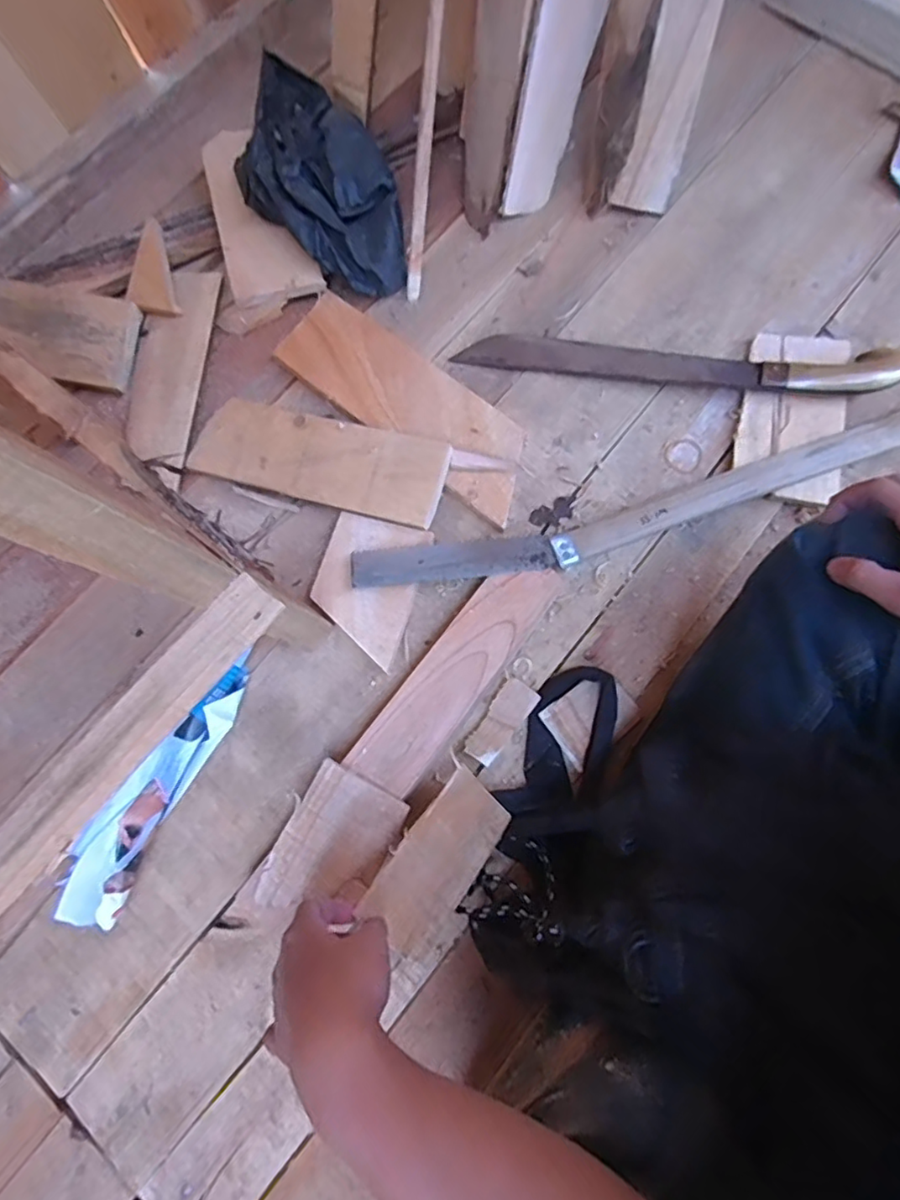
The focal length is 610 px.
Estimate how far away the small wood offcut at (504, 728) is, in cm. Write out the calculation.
Endpoints: (526, 684), (475, 761)
Actual size ≈ 8.3 cm
Size in the image = √((526 − 475)² + (761 − 684)²) = 92 px
Depth = focal length × actual size / size in the image = 610 × 8.3 / 92 = 55.0 cm
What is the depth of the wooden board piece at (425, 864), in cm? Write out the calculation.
Endpoints: (494, 799), (390, 945)
Actual size ≈ 14.1 cm
Size in the image = √((494 − 390)² + (945 − 799)²) = 179 px
Depth = focal length × actual size / size in the image = 610 × 14.1 / 179 = 48.1 cm
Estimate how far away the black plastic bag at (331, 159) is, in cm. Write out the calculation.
Endpoints: (264, 51), (392, 295)
Actual size ≈ 29.0 cm
Size in the image = √((392 − 264)² + (295 − 51)²) = 276 px
Depth = focal length × actual size / size in the image = 610 × 29.0 / 276 = 64.1 cm
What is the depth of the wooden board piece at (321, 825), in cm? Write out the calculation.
Endpoints: (348, 770), (262, 909)
Actual size ≈ 13.2 cm
Size in the image = √((348 − 262)² + (909 − 770)²) = 163 px
Depth = focal length × actual size / size in the image = 610 × 13.2 / 163 = 49.4 cm
